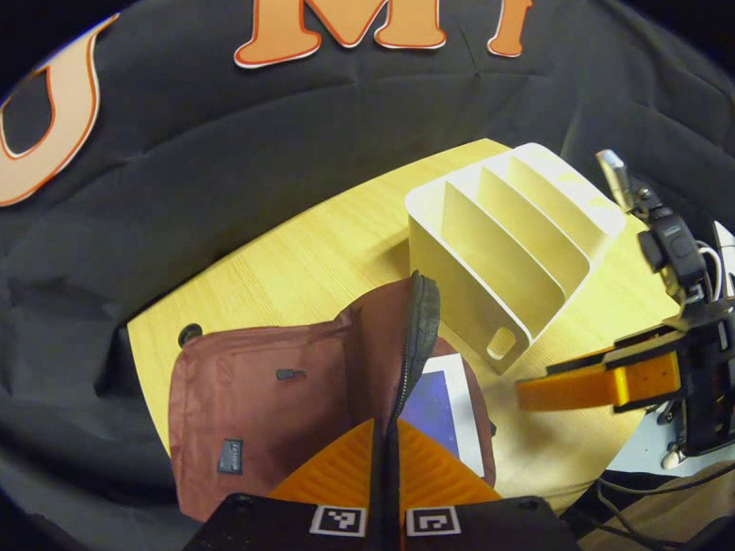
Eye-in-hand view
How much further away from here is point (466, 129) than point (260, 270)?
Answer: 189 millimetres
i need the depth for point (489, 330)
Answer: 348 millimetres
What's the spatial distance between point (451, 506) and point (489, 330)?
Answer: 318 millimetres
Point (451, 506) — depth?
Answer: 58 millimetres
Is the gap between the camera and point (221, 220) smaller than 1000 millimetres?
Answer: yep
Range to point (188, 267)?
Answer: 520 millimetres
